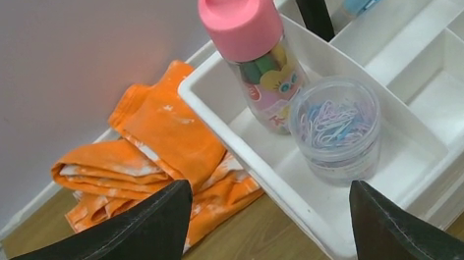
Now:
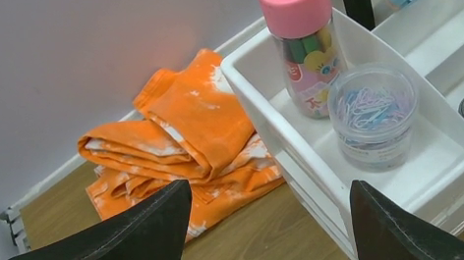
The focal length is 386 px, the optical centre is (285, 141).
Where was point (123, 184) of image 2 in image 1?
[102, 208]
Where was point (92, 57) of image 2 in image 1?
[60, 80]
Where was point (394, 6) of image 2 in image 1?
[350, 15]
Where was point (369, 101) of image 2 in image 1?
[332, 116]
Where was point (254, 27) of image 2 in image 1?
hidden
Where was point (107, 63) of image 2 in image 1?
[76, 84]
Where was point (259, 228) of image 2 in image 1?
[243, 240]
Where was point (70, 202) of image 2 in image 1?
[52, 229]
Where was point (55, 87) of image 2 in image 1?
[24, 114]
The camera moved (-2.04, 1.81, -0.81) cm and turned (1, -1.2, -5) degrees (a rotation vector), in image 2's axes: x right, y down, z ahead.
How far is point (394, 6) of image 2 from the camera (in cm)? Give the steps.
In image 1: (350, 15)
Lens distortion: small
Without the rotation = (350, 15) rotated by (-1, 1.2, 5) degrees = (368, 28)
Shift in x = 368 - 394 = -26 px
Pixels from centre = 368 - 285 = 83 px
Depth = (focal length * move right - pixels from centre * move ahead) / shift = (386 * (-2.04) - 83 * (-0.81)) / (-26) = (-787.44 - (-67.23)) / (-26) = -720.21 / (-26) = 27.7 cm
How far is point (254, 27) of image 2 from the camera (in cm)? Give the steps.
In image 1: hidden, so can't triangulate
Depth ≈ 70.1 cm
